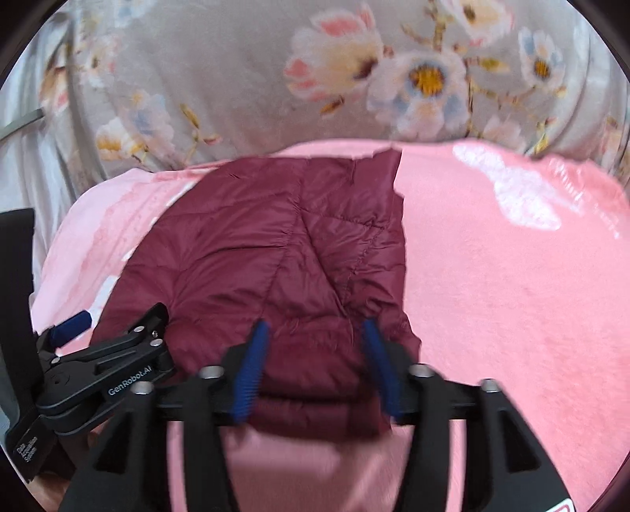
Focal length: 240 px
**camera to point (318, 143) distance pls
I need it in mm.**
Close to 444 mm.

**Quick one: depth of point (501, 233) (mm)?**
Maybe 218 mm.

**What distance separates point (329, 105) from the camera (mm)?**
Maybe 383 mm.

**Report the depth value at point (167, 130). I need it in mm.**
That's 410 mm.

